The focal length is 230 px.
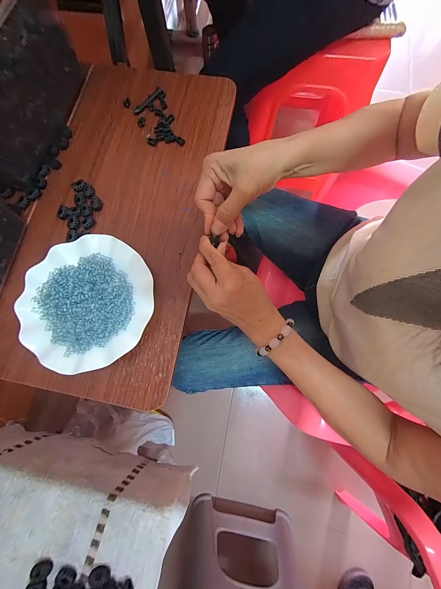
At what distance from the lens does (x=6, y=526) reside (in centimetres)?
28.4

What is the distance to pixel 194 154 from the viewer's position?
382 millimetres

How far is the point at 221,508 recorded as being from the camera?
647 millimetres

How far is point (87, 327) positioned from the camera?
0.297 m

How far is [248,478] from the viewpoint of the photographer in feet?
2.330

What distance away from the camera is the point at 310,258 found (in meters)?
0.476

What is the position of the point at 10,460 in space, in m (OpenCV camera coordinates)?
(-0.304, 0.240, 0.326)

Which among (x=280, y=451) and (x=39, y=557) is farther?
(x=280, y=451)

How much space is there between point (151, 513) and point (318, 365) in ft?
0.933

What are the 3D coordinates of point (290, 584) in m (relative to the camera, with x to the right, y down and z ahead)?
(0.155, 0.641, 0.498)

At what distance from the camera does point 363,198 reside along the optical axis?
0.458 meters

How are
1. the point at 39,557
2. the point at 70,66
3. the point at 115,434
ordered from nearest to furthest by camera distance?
the point at 39,557 < the point at 70,66 < the point at 115,434

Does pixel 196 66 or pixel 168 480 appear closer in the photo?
pixel 168 480

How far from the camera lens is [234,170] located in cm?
24.8

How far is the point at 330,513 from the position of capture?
27.11 inches

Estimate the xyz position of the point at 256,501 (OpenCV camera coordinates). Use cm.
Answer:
(10.7, 62.1, 67.7)

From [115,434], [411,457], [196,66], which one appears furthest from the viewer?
[196,66]

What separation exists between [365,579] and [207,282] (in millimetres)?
963

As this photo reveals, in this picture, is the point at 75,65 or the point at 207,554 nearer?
the point at 75,65

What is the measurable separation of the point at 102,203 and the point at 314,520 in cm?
99.1

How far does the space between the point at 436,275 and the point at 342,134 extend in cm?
19.9

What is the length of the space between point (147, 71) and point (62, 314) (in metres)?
0.462

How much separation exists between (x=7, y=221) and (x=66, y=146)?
17.1 cm
